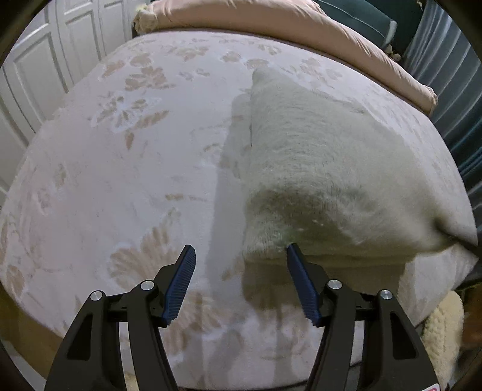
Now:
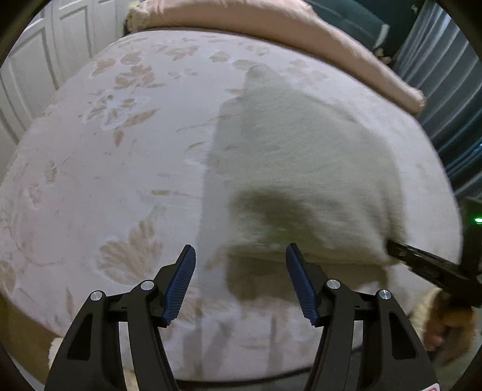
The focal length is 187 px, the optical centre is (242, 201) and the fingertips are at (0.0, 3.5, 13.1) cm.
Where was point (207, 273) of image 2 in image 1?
[224, 283]
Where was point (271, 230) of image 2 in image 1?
[289, 231]
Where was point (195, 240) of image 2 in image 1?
[210, 246]
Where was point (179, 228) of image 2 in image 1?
[194, 234]
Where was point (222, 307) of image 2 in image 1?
[240, 318]
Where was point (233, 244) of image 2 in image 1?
[251, 250]
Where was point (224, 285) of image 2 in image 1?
[243, 295]
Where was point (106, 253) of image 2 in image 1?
[117, 261]
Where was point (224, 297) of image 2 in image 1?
[243, 308]
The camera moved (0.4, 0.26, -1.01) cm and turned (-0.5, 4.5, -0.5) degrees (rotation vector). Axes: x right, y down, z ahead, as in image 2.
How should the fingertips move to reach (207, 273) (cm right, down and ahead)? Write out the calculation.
Same point in image 1: (224, 283)
Lens distortion: small
Without the rotation = (224, 283) rotated by (0.5, -4.5, 0.5) degrees = (208, 282)
Shift in y = 282 − 273 = 9 px, too small to triangulate
Depth ≈ 15.2 cm
Right of the camera ≈ -3.1 cm
Down from the camera ≈ 6.2 cm
Offset = (right, down, depth) − fingertips = (-3.1, 6.2, 15.2) − (0.0, 3.5, 13.1) = (-3.1, 2.7, 2.1) cm
Between the fingers? no
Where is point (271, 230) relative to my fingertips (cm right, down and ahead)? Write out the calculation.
Same point in image 1: (289, 231)
Lens distortion: small
Without the rotation = (289, 231) rotated by (0.5, -4.5, 0.5) degrees = (273, 229)
Shift in x = 273 − 271 = 2 px, too small to triangulate
Depth ≈ 15.0 cm
Right of the camera = (x − centre x) × depth ÷ focal length = (271 − 242) × 15.0 ÷ 187 = 2.3 cm
Down from the camera = (y − centre y) × depth ÷ focal length = (230 − 201) × 15.0 ÷ 187 = 2.3 cm
Offset = (right, down, depth) − fingertips = (2.3, 2.3, 15.0) − (0.0, 3.5, 13.1) = (2.3, -1.2, 1.9) cm
Between the fingers? no
